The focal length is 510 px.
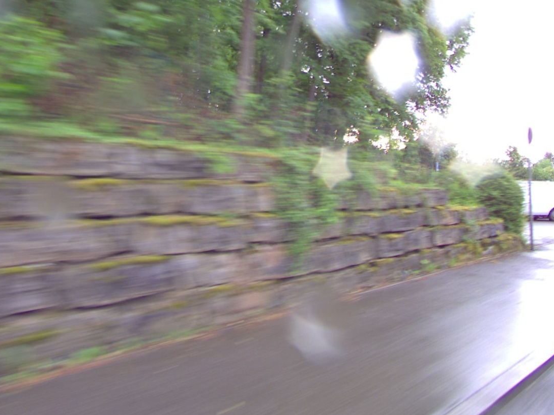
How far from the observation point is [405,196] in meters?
9.07

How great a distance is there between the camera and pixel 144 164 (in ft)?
15.8

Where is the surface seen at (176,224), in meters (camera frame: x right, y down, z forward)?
(-1.01, 0.17, 4.96)

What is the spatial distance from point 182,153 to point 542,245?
1085 cm

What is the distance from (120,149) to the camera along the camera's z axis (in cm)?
464

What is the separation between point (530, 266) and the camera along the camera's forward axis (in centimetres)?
980

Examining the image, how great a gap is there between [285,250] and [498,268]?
4.82 metres

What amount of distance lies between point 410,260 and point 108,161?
5.73m

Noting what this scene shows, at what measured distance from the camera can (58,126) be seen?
428 cm

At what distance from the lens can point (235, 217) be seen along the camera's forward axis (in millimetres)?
5590

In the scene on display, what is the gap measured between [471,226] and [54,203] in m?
8.85

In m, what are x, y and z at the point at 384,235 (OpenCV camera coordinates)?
(1.61, 0.41, 8.15)

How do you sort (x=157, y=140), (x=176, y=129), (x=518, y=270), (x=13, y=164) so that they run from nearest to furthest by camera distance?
(x=13, y=164), (x=157, y=140), (x=176, y=129), (x=518, y=270)

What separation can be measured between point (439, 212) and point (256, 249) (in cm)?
511

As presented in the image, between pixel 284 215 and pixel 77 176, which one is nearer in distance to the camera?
pixel 77 176

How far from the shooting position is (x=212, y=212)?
5.47 metres

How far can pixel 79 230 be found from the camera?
4.12m

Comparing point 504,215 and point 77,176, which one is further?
point 504,215

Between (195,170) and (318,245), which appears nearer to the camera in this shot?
(195,170)

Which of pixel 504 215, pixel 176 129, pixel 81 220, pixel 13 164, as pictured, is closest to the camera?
pixel 13 164

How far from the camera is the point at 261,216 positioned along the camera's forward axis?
19.4 feet

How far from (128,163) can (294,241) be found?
2.53m

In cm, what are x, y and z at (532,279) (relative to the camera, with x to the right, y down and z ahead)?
(383, 104, 852)
